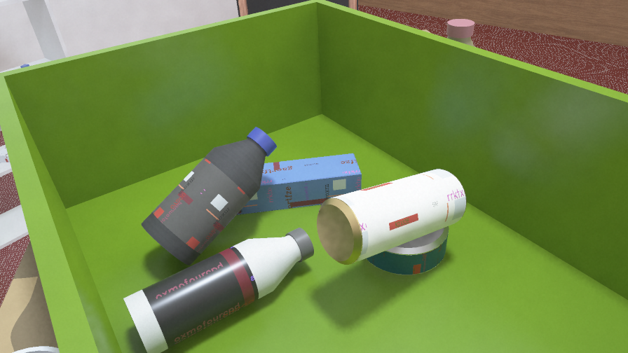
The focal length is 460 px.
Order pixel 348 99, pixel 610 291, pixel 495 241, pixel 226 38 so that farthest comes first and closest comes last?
pixel 348 99, pixel 226 38, pixel 495 241, pixel 610 291

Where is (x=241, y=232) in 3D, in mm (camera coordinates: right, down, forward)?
(-78, 60, 495)

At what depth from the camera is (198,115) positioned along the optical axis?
59.1 cm

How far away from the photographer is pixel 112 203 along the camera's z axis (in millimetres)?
550

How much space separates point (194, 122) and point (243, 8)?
110.8cm

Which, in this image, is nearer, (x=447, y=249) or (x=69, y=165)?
(x=447, y=249)

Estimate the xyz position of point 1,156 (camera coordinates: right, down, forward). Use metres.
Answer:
(-1.158, -0.074, 1.708)

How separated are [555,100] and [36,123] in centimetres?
50.5

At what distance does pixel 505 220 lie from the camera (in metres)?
0.479

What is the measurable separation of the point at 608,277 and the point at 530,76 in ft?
0.621

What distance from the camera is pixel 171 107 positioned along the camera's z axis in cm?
56.5

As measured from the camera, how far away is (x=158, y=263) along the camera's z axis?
46.3cm

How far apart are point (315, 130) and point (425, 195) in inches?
12.32

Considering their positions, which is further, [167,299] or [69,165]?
[69,165]

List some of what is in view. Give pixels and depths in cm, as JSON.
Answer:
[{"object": "can", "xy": [389, 214], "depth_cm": 35.4}, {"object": "bottle", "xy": [214, 288], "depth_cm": 37.3}]

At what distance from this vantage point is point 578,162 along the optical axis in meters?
0.388

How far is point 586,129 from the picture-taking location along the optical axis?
0.371 metres

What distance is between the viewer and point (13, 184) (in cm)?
211.7
